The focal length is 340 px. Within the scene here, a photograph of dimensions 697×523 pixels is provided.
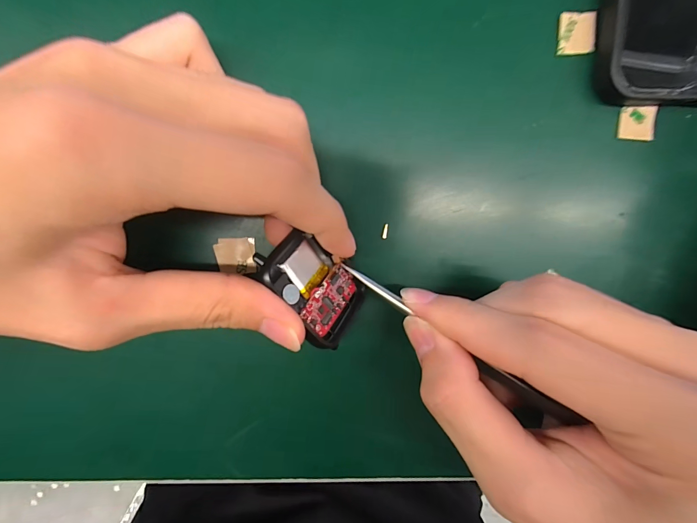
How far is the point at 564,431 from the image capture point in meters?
0.114

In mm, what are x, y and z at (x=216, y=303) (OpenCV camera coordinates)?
(-42, 14, 107)

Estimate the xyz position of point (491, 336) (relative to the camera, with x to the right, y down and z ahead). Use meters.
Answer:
(0.046, 0.025, 0.110)

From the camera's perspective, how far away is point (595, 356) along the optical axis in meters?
0.102

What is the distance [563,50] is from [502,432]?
15.4 cm

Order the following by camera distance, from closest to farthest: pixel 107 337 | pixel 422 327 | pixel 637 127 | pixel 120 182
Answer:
pixel 120 182
pixel 107 337
pixel 422 327
pixel 637 127

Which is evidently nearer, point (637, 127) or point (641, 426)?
point (641, 426)

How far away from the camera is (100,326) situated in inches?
3.71

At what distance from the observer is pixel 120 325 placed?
97 millimetres

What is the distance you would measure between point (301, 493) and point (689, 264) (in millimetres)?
290

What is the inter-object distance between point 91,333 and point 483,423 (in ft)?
0.402

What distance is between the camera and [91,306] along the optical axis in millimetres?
93

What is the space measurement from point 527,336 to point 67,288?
0.132 metres

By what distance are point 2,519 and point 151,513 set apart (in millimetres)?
1080

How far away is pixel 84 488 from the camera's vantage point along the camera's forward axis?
929 mm

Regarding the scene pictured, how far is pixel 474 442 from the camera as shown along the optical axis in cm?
11.2

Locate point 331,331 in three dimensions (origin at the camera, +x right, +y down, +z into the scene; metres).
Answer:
(-0.007, 0.029, 0.136)

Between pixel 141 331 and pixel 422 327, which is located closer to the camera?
pixel 141 331

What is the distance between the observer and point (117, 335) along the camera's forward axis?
9.7 centimetres

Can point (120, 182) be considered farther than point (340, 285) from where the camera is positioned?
No

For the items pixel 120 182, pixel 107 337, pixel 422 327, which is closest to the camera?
pixel 120 182

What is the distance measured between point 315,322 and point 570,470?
9.6cm

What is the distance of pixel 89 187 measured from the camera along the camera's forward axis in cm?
7.5
